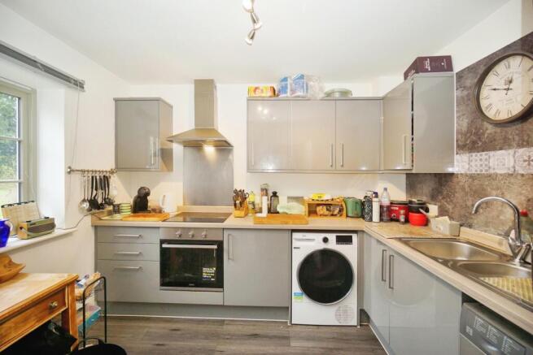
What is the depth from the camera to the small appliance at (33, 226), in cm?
172.9
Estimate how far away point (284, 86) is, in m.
2.325
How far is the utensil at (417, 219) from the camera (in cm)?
200.5
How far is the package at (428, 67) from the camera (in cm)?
187.1
